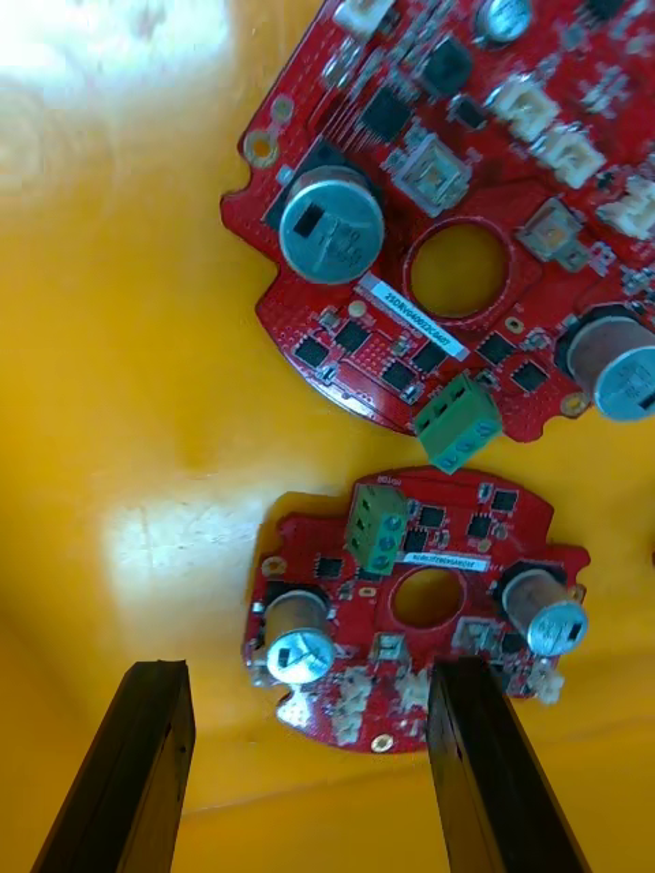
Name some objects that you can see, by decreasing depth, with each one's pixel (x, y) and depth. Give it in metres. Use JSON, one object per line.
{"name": "red circuit board", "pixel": [501, 527], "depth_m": 0.137}
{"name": "red circuit board", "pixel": [352, 349], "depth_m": 0.111}

